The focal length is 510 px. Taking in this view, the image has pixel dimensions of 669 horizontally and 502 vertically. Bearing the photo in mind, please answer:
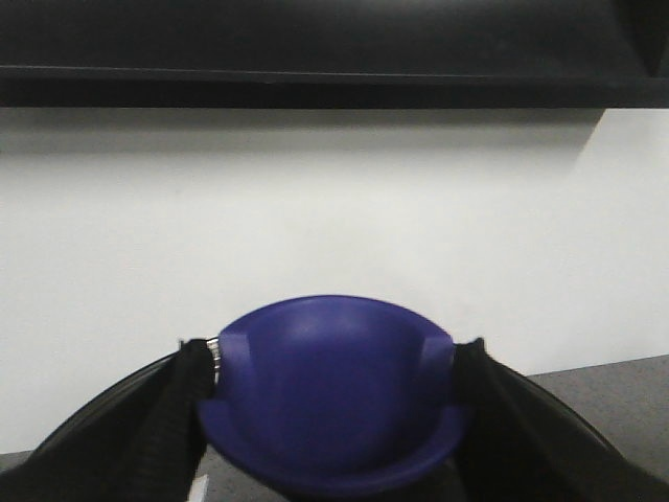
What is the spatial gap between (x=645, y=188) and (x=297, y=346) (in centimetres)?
48.9

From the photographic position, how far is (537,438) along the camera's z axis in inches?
2.99

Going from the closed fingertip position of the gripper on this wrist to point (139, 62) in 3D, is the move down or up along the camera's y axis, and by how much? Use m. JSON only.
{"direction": "up", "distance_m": 0.127}

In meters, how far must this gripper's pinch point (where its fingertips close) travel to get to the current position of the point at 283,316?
0.022

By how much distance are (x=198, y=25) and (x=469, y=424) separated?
27.8 cm

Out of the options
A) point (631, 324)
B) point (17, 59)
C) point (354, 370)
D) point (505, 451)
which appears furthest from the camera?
point (631, 324)

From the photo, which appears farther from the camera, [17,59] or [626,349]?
[626,349]

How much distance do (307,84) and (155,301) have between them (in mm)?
217

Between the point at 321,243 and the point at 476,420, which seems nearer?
the point at 476,420

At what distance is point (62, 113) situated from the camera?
341 millimetres

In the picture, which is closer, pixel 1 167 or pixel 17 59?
pixel 17 59

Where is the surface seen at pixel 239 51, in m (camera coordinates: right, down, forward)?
(-0.057, -0.106, 0.308)

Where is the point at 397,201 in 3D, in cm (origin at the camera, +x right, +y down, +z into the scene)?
(5.3, -2.5, 43.6)

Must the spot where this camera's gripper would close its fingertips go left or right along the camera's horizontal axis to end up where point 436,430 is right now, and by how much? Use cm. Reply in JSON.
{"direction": "right", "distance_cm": 2.0}

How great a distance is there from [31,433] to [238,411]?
0.419 meters

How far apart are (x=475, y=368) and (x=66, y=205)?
1.129 feet

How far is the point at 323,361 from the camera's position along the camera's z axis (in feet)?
0.417

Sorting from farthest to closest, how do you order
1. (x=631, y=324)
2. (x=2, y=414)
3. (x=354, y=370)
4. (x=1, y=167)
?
(x=631, y=324) → (x=2, y=414) → (x=1, y=167) → (x=354, y=370)

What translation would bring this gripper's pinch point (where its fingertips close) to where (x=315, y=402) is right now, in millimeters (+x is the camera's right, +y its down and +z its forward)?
(-4, 6, 2)

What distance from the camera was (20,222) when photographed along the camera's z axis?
1.184ft

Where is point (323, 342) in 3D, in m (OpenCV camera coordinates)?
(-0.003, 0.028, 0.130)

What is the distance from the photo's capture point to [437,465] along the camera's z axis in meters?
0.090

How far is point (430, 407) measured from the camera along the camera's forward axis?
0.365 ft

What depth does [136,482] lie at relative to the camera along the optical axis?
0.240ft

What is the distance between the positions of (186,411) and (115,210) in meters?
0.313

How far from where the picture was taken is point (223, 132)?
375mm

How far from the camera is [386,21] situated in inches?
13.22
